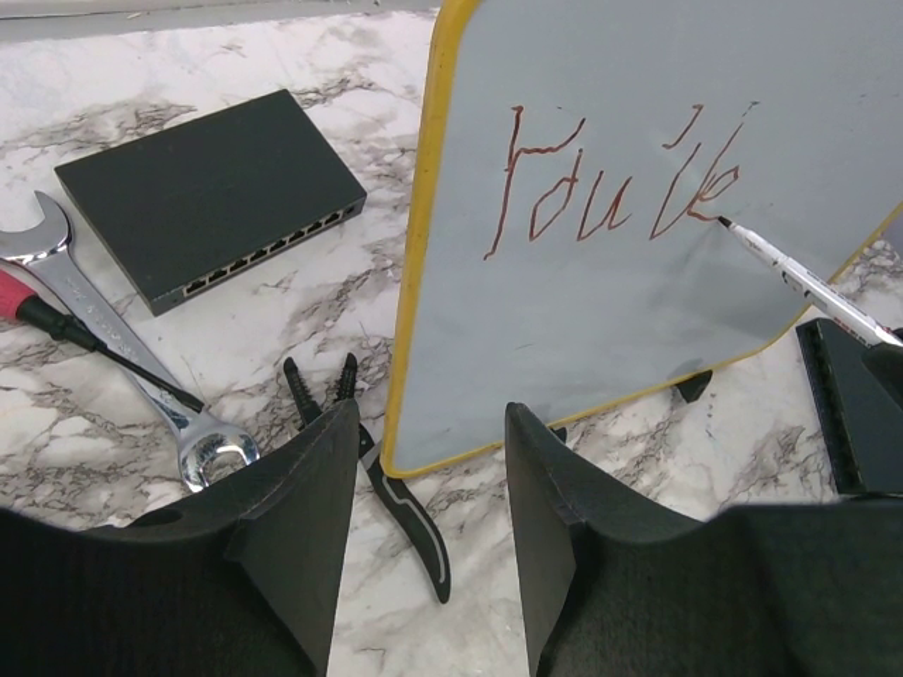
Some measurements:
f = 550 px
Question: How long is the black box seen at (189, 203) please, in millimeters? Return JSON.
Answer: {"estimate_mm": 157}

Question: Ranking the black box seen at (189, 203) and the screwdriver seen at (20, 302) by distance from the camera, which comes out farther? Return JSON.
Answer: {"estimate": "black box"}

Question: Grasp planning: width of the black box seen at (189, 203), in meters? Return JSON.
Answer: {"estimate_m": 0.105}

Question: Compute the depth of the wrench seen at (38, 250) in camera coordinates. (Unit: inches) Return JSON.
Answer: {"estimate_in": 12.5}

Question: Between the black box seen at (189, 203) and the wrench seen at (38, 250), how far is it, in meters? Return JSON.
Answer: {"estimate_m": 0.087}

